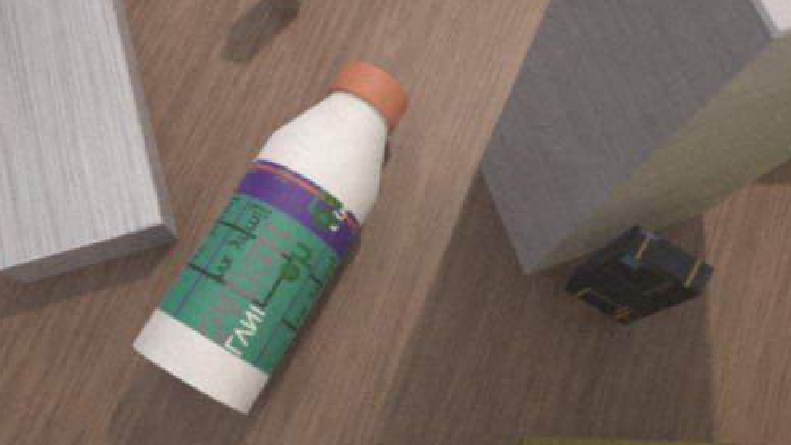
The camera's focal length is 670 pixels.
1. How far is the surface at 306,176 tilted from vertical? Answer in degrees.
85
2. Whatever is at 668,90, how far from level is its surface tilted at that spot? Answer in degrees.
90
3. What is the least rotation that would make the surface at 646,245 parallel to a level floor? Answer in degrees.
0
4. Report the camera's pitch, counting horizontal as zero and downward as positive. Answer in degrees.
72
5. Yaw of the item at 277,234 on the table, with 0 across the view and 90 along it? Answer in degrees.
61
